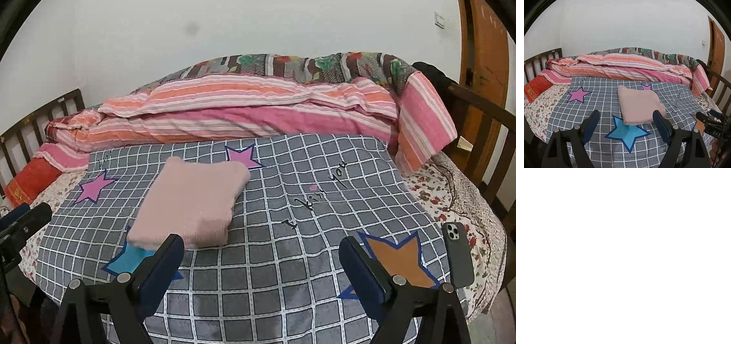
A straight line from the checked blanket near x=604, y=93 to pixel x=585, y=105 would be 15.7cm long.
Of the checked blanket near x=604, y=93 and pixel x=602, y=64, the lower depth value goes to the checked blanket near x=604, y=93.
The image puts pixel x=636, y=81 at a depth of 58.4cm.
